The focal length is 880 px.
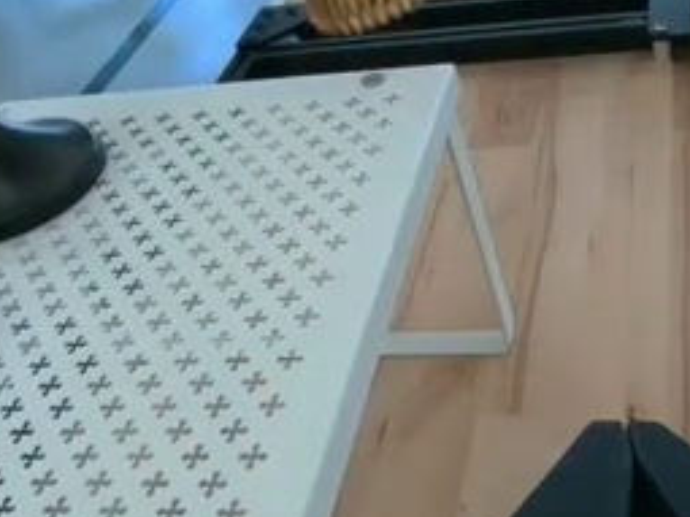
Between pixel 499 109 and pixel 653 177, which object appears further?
pixel 499 109

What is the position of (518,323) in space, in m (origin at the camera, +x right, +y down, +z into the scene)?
(0.093, 0.035, 0.466)

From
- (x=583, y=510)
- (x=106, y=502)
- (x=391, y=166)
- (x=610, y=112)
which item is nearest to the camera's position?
(x=583, y=510)

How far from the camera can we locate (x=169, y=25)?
3186 mm

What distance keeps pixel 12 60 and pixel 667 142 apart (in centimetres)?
309.9

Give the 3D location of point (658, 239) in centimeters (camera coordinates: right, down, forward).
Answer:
(17.9, -1.2, 48.0)

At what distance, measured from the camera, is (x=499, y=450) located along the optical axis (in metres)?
0.408

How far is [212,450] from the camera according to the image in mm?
243

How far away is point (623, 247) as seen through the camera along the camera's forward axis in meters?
0.484

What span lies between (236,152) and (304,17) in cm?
44.1

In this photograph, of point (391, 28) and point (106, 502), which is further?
point (391, 28)

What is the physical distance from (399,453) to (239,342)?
0.590 ft

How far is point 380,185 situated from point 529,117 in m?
0.329

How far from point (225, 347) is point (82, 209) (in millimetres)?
110

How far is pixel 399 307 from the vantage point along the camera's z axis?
50.5 cm

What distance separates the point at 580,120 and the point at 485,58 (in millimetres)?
123

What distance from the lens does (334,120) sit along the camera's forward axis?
35.1 centimetres

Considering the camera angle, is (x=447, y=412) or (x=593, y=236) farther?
(x=593, y=236)

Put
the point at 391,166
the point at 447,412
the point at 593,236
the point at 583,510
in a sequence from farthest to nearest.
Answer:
the point at 593,236 > the point at 447,412 > the point at 391,166 > the point at 583,510

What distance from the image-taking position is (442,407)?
1.442 ft

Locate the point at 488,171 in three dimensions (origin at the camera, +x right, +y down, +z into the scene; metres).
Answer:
(0.095, -0.057, 0.578)

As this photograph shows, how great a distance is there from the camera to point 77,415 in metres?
0.269

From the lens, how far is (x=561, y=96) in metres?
0.619
